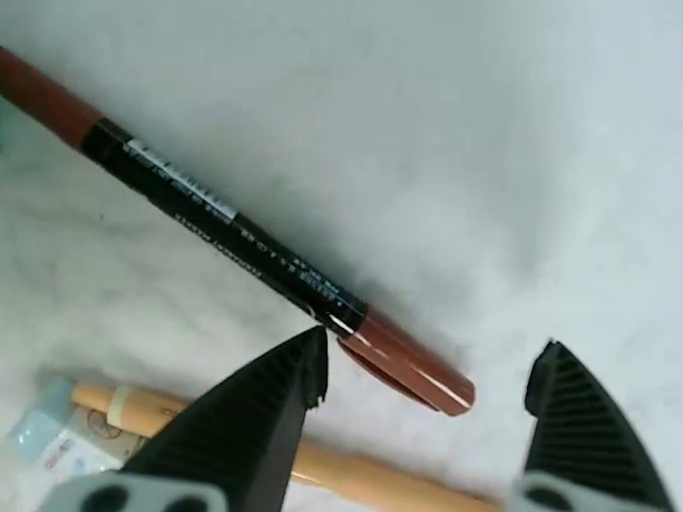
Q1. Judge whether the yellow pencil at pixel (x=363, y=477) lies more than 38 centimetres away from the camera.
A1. no

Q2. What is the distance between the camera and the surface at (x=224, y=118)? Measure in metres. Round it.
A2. about 0.14 metres

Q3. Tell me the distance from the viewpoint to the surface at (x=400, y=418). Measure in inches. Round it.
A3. about 7 inches

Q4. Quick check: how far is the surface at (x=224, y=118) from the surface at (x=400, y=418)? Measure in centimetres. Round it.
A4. about 12 centimetres

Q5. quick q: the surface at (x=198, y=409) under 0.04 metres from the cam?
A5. no

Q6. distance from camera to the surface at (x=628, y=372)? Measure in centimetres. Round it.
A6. about 18 centimetres

